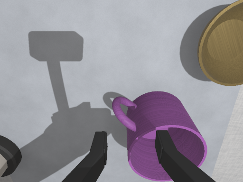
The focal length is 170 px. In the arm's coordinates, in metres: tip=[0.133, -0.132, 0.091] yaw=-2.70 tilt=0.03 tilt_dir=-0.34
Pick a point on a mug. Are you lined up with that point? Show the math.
Mug: at (152, 118)
Where the gripper would land: (128, 91)
Gap right in the image ≈ 0.026 m
Gap up in the image ≈ -0.004 m
Image right, in the arm's axes = (cos(yaw), sin(yaw)) = (cos(-2.70), sin(-2.70)) = (-0.904, -0.427)
Image up, in the arm's axes = (-sin(yaw), cos(yaw)) = (0.427, -0.904)
Move = gap right * image right + gap up * image up = 0.026 * (-0.904, -0.427) + (-0.004) * (0.427, -0.904) = (-0.025, -0.007) m
Goal = tip + move = (0.133, -0.132) + (-0.025, -0.007) = (0.108, -0.139) m
Distance to move = sqrt((-0.025)^2 + (-0.007)^2) = 0.026 m
Lined up (within 0.02 m)? 0.026 >= 0.02, so no
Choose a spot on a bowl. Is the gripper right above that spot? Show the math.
Bowl: at (223, 46)
Where the gripper would land: (128, 91)
Gap right in the image ≈ 0.119 m
Gap up in the image ≈ 0.063 m
Image right, in the arm's axes = (cos(yaw), sin(yaw)) = (cos(-2.70), sin(-2.70)) = (-0.904, -0.427)
Image up, in the arm's axes = (-sin(yaw), cos(yaw)) = (0.427, -0.904)
Move = gap right * image right + gap up * image up = 0.119 * (-0.904, -0.427) + 0.063 * (0.427, -0.904) = (-0.081, -0.108) m
Goal = tip + move = (0.133, -0.132) + (-0.081, -0.108) = (0.052, -0.240) m
Distance to move = sqrt((-0.081)^2 + (-0.108)^2) = 0.135 m
Lined up (within 0.02 m)? 0.135 >= 0.02, so no
